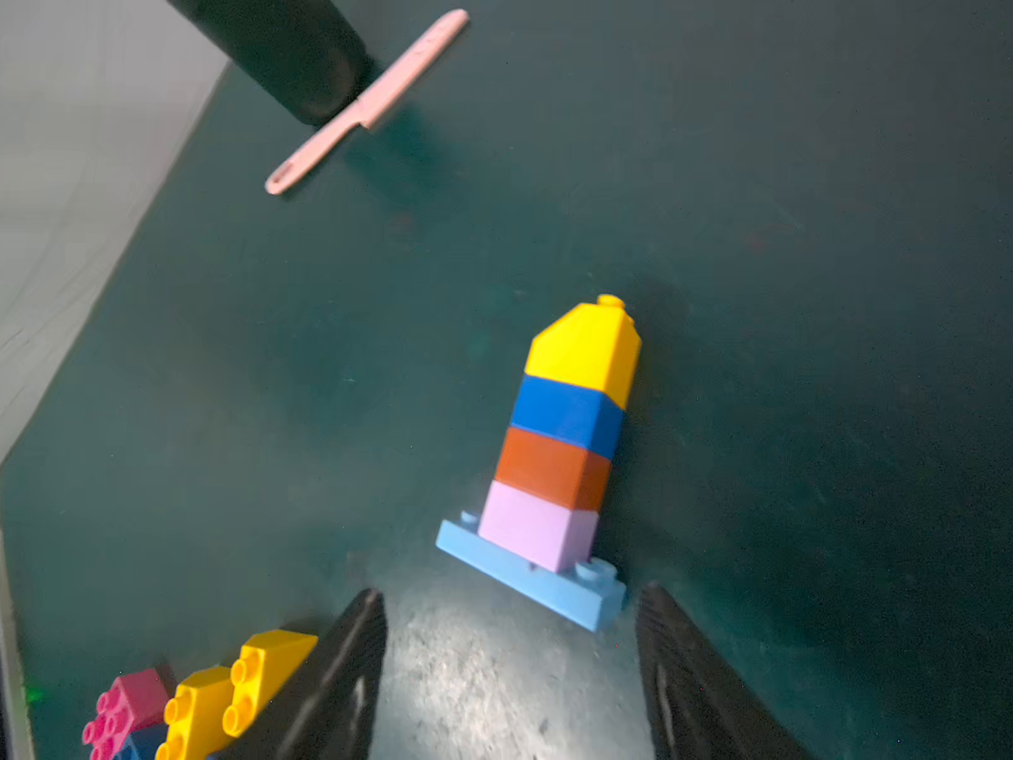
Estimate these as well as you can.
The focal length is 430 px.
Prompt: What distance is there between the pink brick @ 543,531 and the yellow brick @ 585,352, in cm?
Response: ~5.9 centimetres

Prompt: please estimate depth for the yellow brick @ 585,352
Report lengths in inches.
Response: ~6.0 inches

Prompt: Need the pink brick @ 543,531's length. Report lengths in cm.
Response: ~3.9 centimetres

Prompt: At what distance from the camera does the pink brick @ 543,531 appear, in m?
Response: ~0.141 metres

